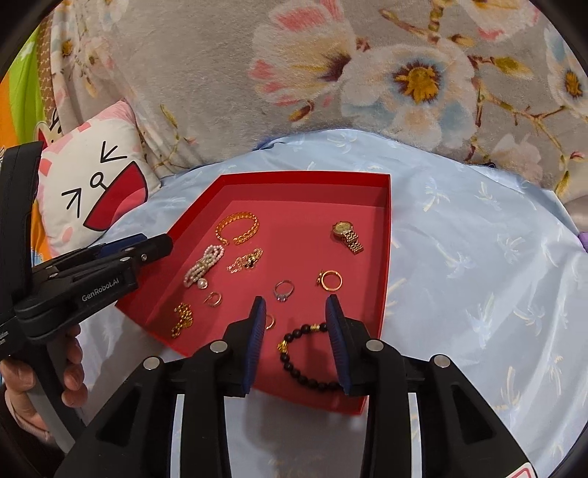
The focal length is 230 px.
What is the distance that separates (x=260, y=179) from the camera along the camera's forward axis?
1.005 feet

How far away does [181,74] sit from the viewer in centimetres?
29.5

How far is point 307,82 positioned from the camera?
28.1 centimetres

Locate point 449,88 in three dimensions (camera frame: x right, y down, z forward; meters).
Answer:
(0.218, -0.224, 0.206)

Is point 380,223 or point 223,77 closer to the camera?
point 380,223

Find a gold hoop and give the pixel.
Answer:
(331, 280)

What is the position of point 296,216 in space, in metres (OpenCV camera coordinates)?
(0.001, -0.039, 0.290)

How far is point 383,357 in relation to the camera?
70mm

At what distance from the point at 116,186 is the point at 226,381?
528mm

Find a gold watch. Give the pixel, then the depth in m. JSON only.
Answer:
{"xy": [347, 235], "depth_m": 0.232}

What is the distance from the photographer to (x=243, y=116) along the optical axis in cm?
36.3

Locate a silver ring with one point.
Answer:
(284, 289)

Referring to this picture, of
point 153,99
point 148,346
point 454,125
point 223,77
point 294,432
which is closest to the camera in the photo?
point 294,432

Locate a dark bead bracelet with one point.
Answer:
[305, 362]

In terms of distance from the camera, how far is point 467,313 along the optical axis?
15.9 centimetres

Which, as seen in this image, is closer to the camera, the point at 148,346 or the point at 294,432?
the point at 294,432

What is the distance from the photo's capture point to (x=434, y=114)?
25.2 cm

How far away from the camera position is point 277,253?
255 mm

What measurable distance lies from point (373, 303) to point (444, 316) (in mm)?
69

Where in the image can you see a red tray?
(386, 257)

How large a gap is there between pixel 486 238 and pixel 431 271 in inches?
3.68

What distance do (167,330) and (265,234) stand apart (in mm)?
162
